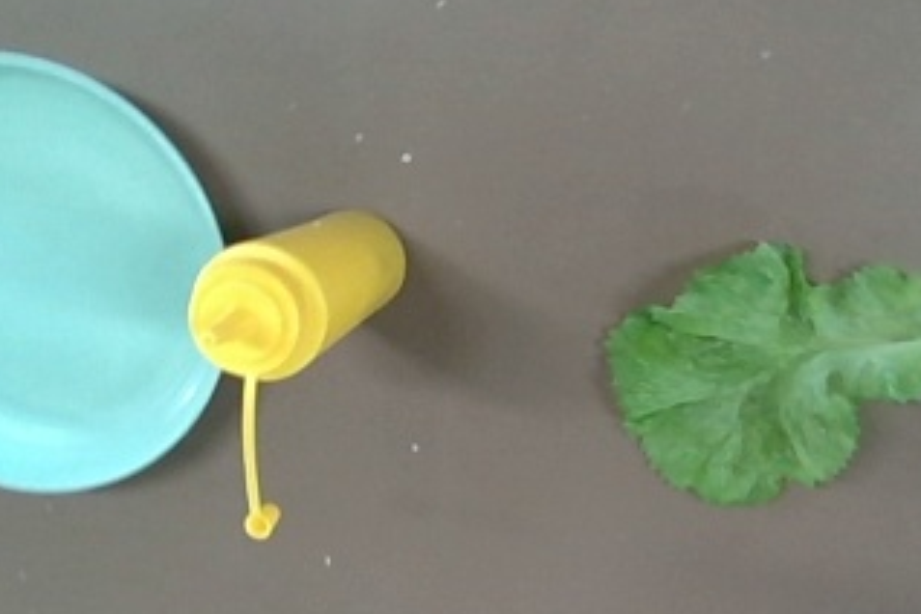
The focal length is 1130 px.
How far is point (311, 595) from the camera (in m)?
0.564
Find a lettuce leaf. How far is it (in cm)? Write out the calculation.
Location: (789, 372)
Edges: (646, 458), (904, 271)
Size in the image = √((904 − 646)² + (458 − 271)²) = 319 px
Actual size ≈ 14.5 cm
Depth = focal length × actual size ÷ size in the image = 1130 × 14.5 ÷ 319 = 51.4 cm
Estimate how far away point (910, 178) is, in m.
0.491
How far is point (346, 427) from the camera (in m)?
0.538
